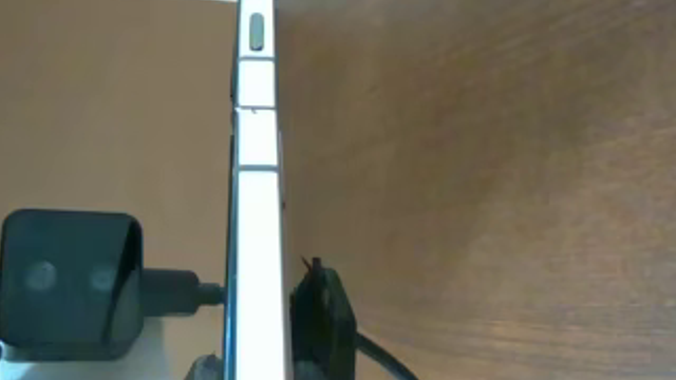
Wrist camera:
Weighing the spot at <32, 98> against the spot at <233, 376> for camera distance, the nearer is the spot at <233, 376>.
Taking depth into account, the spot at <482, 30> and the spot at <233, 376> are 0.373 m apart.
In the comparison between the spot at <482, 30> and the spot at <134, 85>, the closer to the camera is the spot at <482, 30>.
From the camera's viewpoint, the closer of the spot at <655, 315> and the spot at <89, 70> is the spot at <655, 315>.
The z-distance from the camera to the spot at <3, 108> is 0.776 m.
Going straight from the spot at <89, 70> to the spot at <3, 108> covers 0.111 m.
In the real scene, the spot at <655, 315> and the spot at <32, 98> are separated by 0.718 m, point to point.
